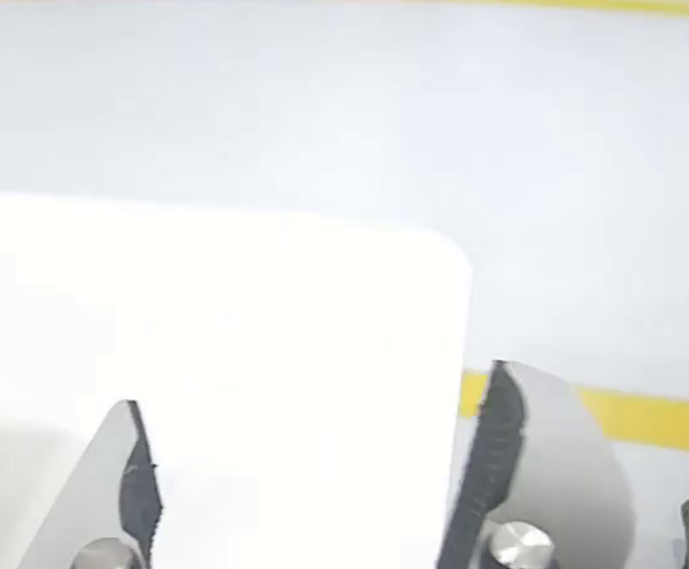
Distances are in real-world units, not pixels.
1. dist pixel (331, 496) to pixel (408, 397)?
7.6 centimeters
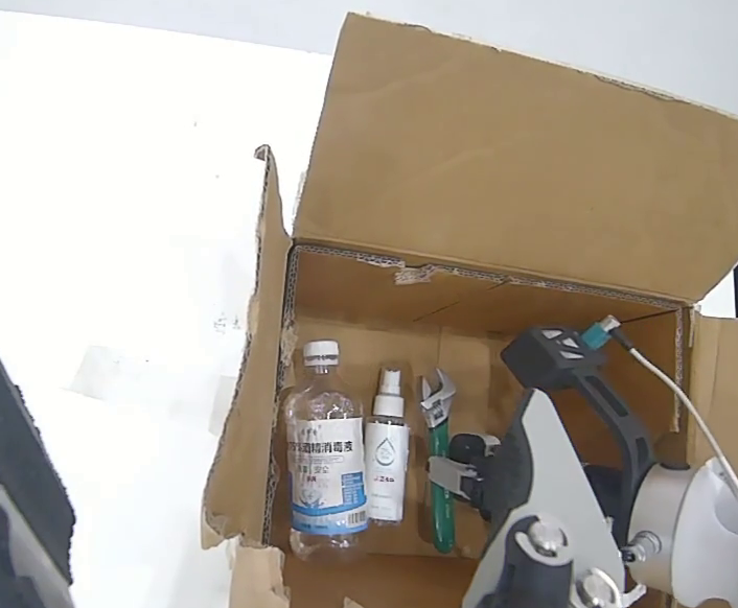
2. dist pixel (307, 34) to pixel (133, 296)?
103.6 centimeters
